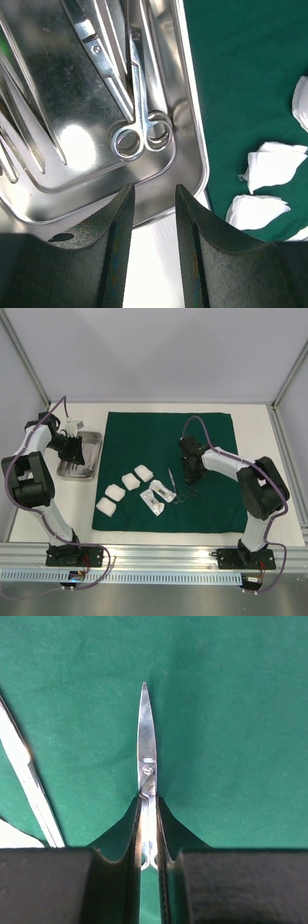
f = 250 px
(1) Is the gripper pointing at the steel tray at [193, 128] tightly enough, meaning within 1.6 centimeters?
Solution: Nope.
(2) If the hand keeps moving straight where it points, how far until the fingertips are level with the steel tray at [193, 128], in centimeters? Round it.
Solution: 5 centimeters.
